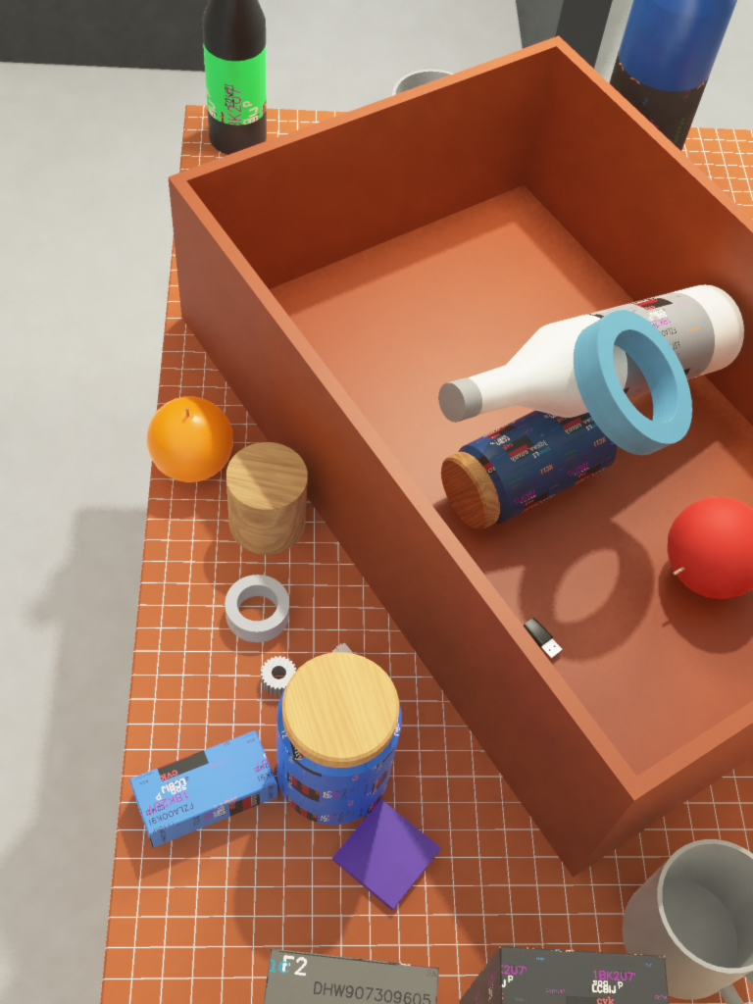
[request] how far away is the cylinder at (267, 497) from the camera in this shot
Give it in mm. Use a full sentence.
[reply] The camera's distance to the cylinder at (267, 497) comes out to 912 millimetres.
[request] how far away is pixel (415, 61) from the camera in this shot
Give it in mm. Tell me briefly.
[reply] The camera's distance to pixel (415, 61) comes out to 2280 millimetres.
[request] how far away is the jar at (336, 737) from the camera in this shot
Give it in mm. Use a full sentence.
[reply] The camera's distance to the jar at (336, 737) comes out to 751 millimetres.
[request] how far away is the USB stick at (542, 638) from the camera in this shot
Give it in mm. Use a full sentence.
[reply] The camera's distance to the USB stick at (542, 638) comes out to 927 millimetres.
